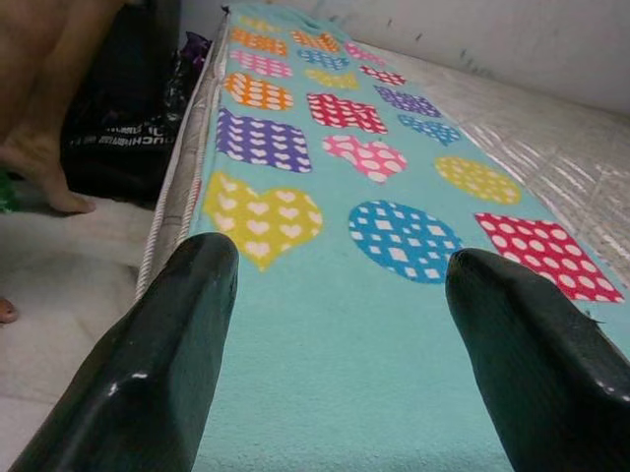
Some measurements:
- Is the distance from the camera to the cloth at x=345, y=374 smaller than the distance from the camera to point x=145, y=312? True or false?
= false
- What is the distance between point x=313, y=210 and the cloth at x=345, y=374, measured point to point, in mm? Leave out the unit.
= 188
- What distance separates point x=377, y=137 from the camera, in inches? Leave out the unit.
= 24.8
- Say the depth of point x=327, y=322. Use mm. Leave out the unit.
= 291
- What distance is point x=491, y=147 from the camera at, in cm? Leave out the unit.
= 78.3
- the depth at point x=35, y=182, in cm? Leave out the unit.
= 80.0
